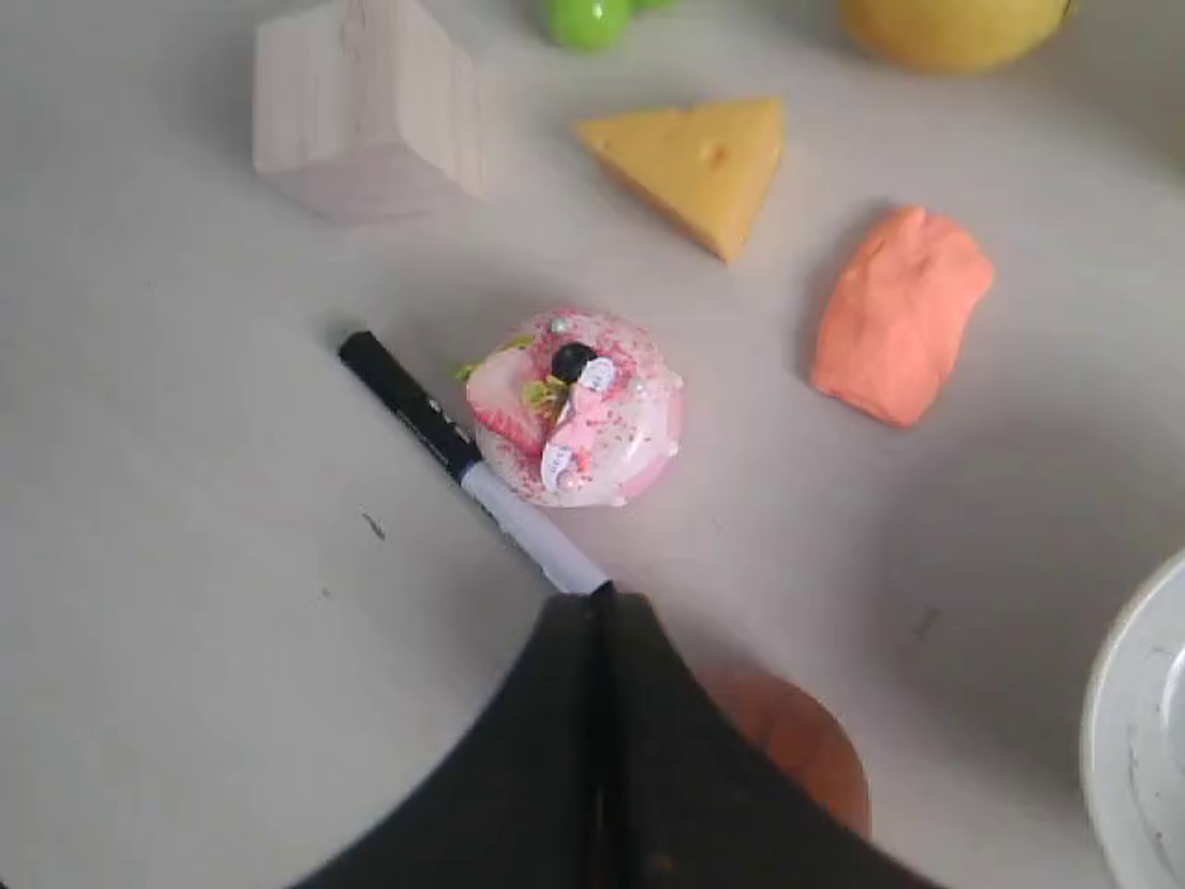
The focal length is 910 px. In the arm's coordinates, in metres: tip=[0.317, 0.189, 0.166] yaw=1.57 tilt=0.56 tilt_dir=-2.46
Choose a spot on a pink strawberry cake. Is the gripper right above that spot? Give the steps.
Pink strawberry cake: at (578, 399)
Spot straight below the gripper: (802, 551)
Gap right in the image ≈ -0.063 m
Gap up in the image ≈ 0.048 m
Image right, in the arm's axes = (cos(yaw), sin(yaw)) = (cos(1.57), sin(1.57)) = (0.001, 1.000)
Image up, in the arm's axes = (-sin(yaw), cos(yaw)) = (-1.000, 0.001)
Move = gap right × image right + gap up × image up = -0.063 × (0.001, 1.000) + 0.048 × (-1.000, 0.001) = (-0.048, -0.063) m
New position = tip + move = (0.317, 0.189) + (-0.048, -0.063) = (0.269, 0.126) m
Length of the move = √((-0.048)² + (-0.063)²) = 0.079 m
Lined up (within 0.02 m)? 0.079 ≥ 0.02, so no
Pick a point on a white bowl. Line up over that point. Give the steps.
White bowl: at (1134, 721)
Spot straight below the gripper: (802, 551)
Gap right in the image ≈ 0.090 m
Gap up in the image ≈ -0.037 m
Image right, in the arm's axes = (cos(yaw), sin(yaw)) = (cos(1.57), sin(1.57)) = (0.001, 1.000)
Image up, in the arm's axes = (-sin(yaw), cos(yaw)) = (-1.000, 0.001)
Move = gap right × image right + gap up × image up = 0.090 × (0.001, 1.000) + (-0.037) × (-1.000, 0.001) = (0.037, 0.090) m
New position = tip + move = (0.317, 0.189) + (0.037, 0.090) = (0.354, 0.279) m
Length of the move = √(0.037² + 0.090²) = 0.097 m
Already lined up (within 0.02 m)? 0.097 ≥ 0.02, so no
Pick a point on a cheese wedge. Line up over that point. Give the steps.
Cheese wedge: at (700, 162)
Spot straight below the gripper: (802, 551)
Gap right in the image ≈ -0.032 m
Gap up in the image ≈ 0.131 m
Image right, in the arm's axes = (cos(yaw), sin(yaw)) = (cos(1.57), sin(1.57)) = (0.001, 1.000)
Image up, in the arm's axes = (-sin(yaw), cos(yaw)) = (-1.000, 0.001)
Move = gap right × image right + gap up × image up = -0.032 × (0.001, 1.000) + 0.131 × (-1.000, 0.001) = (-0.131, -0.032) m
New position = tip + move = (0.317, 0.189) + (-0.131, -0.032) = (0.186, 0.157) m
Length of the move = √((-0.131)² + (-0.032)²) = 0.135 m
Already lined up (within 0.02 m)? 0.135 ≥ 0.02, so no
